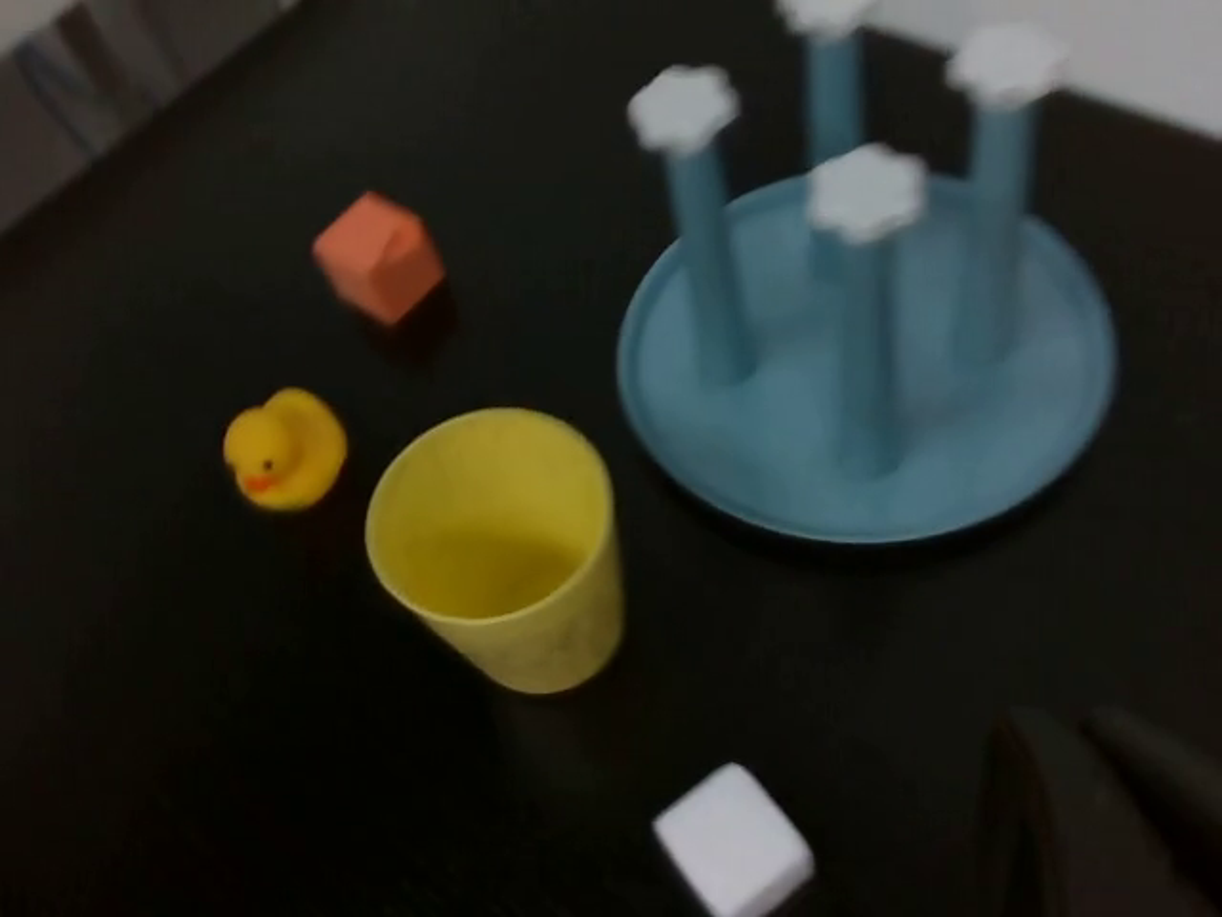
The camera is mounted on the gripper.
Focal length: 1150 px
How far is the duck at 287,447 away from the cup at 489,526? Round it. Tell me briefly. approx 4 inches
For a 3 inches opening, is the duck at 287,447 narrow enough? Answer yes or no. Yes.
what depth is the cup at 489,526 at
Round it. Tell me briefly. Maybe 16 inches.
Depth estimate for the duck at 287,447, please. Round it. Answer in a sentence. It's 18 inches away.
